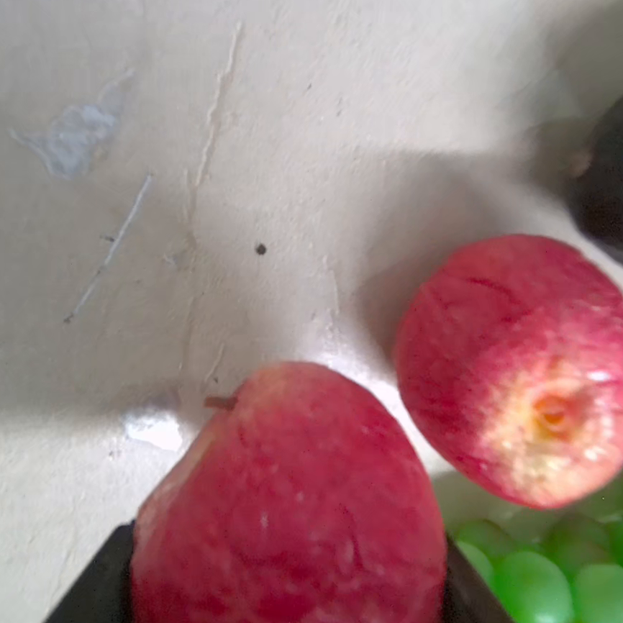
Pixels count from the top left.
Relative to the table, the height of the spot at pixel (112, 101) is 0 inches.
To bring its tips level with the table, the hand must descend 2 inches.
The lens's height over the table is 5 inches.
